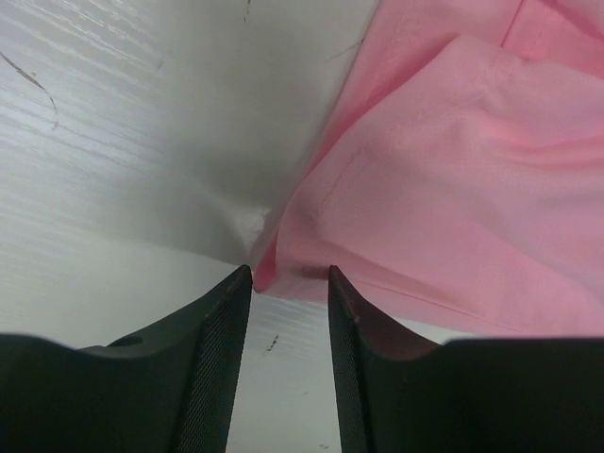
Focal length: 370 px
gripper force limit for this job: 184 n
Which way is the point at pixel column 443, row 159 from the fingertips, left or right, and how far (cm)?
Right by 5.9 cm
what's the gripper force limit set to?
184 n
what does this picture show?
a dark two-fingered gripper at the corner of some pink fabric on a light surface.
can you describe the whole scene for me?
a piece of soft pink fabric lies folded and wrinkled on a pale, greyish surface. two dark gripper fingers reach in from the bottom of the view, close to a corner of the fabric. the surface has a few dark scuffs and a soft shadow next to the cloth.
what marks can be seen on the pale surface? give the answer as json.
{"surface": "pale grey", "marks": ["dark scuffs", "small scratches"]}
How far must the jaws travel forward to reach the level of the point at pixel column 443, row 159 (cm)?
Approximately 2.7 cm
